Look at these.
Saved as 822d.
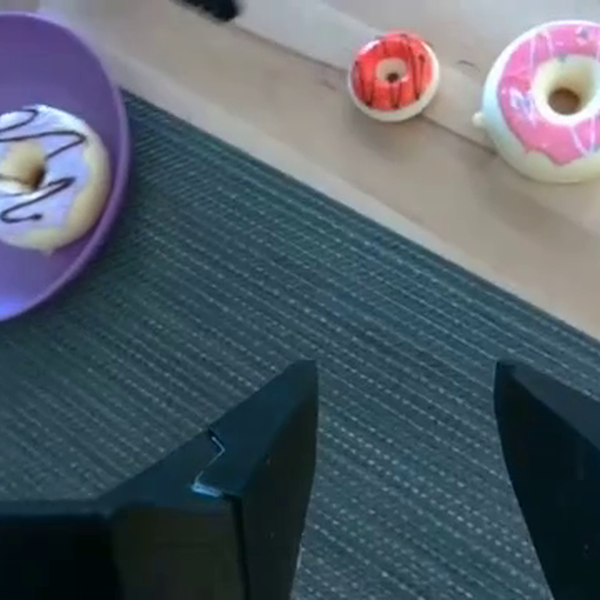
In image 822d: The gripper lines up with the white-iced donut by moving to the left.
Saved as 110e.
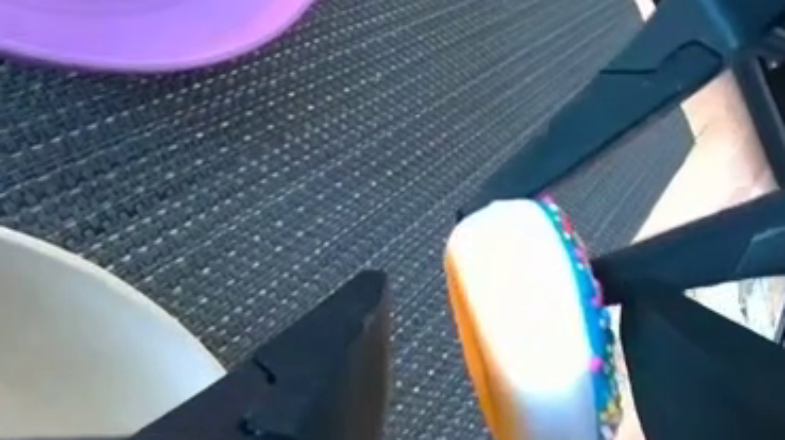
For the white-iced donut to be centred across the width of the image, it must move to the left.
